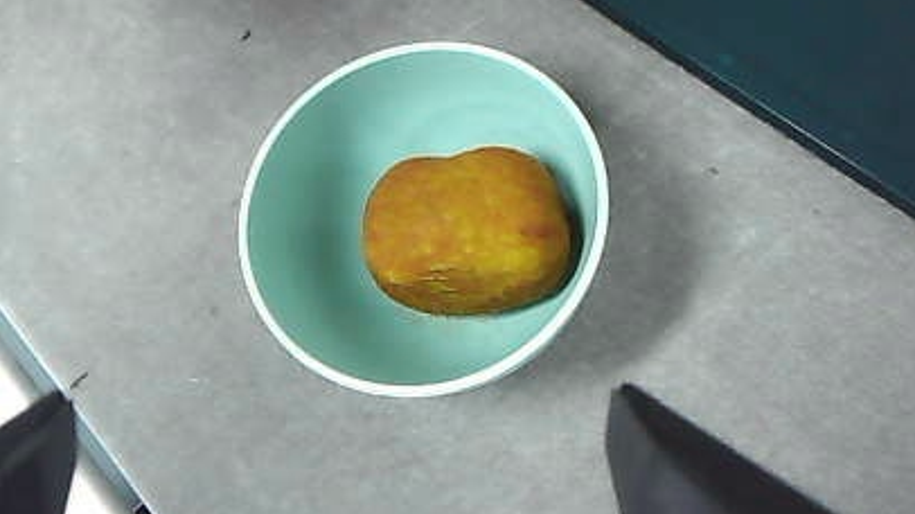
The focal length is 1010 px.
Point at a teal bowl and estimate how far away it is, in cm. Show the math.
Position in the image: (400, 102)
Endpoints: (423, 43), (423, 395)
Size in pixels = 395 - 43 = 352 px
Actual size: about 11.9 cm
Distance = focal length * actual size / size in pixels = 1010 * 11.9 / 352 = 34.1 cm
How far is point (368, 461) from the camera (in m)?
0.353
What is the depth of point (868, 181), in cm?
33.3
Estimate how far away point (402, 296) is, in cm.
34.2
